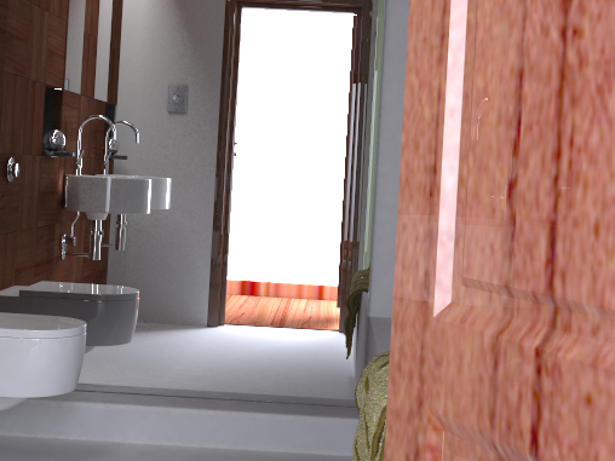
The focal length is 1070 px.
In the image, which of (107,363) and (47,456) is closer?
(47,456)

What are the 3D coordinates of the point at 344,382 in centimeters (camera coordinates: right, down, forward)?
(13, 54, 384)

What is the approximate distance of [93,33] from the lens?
149 inches

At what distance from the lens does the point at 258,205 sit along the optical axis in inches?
150

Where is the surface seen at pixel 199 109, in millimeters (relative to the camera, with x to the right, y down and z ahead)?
(-385, -431, 3798)

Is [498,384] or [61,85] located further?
[61,85]

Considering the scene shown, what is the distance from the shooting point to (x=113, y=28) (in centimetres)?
379

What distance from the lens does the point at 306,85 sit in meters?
3.79

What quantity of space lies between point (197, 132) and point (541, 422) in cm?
301

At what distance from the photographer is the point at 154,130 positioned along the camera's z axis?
3806mm

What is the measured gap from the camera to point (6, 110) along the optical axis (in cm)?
382

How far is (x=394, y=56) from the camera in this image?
3.79m

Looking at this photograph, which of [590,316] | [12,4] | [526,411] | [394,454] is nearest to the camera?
[590,316]

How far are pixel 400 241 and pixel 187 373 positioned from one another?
283 cm

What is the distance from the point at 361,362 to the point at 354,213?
0.53m

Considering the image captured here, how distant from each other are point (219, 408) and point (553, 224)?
2954mm

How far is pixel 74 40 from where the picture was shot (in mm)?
3795

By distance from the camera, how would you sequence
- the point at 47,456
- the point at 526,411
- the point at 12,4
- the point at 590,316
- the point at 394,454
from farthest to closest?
the point at 12,4, the point at 47,456, the point at 394,454, the point at 526,411, the point at 590,316

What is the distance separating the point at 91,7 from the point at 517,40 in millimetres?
3069

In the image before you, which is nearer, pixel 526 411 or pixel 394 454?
pixel 526 411

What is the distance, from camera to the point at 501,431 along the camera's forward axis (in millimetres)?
942

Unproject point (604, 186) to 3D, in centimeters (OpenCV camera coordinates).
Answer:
(23, -3, 83)

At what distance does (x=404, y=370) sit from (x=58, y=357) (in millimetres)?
2343
